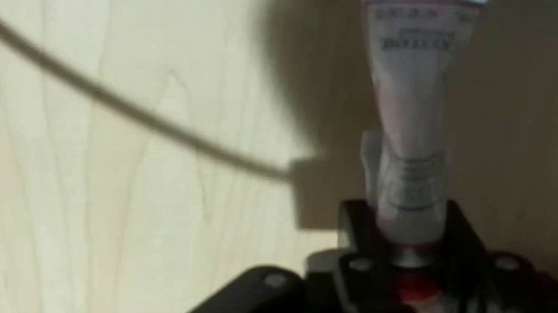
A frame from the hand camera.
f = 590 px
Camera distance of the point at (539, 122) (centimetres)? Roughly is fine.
The depth is 18 centimetres.
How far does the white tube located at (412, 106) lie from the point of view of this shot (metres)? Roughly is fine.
About 0.14 metres from the camera.
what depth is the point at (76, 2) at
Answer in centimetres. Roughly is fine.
16 centimetres or so.
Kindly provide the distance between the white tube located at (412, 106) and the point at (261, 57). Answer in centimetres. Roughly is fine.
5 centimetres or so.
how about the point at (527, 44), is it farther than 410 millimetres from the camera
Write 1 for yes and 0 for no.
0
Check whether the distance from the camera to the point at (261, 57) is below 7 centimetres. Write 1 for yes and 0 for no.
0
